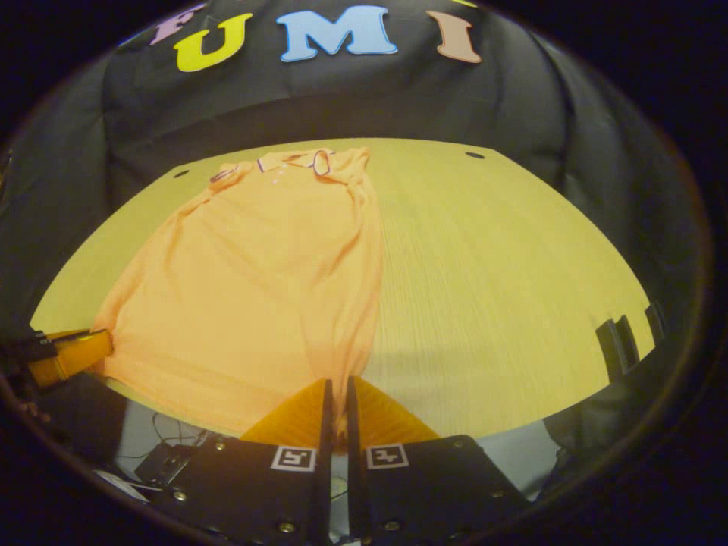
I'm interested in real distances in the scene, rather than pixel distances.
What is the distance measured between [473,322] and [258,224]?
0.854 ft

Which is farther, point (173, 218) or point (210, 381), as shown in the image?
point (173, 218)

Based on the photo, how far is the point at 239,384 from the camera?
137mm

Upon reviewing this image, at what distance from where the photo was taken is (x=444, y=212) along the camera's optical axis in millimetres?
294

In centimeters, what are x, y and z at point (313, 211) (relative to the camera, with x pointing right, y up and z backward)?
(-6.1, 8.7, -28.9)

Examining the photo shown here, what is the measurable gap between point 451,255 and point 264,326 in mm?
188

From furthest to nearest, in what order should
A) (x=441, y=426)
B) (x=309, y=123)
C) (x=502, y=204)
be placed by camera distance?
1. (x=309, y=123)
2. (x=502, y=204)
3. (x=441, y=426)

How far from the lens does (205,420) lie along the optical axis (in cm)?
11.2

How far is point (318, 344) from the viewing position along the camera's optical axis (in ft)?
0.537

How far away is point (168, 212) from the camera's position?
12.67 inches

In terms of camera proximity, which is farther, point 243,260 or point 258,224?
point 258,224

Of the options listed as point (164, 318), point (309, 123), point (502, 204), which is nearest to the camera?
point (164, 318)

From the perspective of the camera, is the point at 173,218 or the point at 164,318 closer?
the point at 164,318

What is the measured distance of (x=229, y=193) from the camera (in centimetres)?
34.3

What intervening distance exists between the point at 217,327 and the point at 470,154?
2.234 ft

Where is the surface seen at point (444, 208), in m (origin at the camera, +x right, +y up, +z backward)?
(0.109, 0.098, -0.303)

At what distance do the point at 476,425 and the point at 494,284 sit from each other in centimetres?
14.1

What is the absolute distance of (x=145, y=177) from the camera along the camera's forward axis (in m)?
0.622

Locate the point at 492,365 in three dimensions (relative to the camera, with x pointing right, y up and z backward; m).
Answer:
(0.096, -0.075, -0.148)

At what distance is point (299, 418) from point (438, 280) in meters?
0.167

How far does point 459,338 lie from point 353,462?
13.1 centimetres

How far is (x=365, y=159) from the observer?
42.6 cm

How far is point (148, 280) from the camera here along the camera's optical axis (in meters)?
0.195
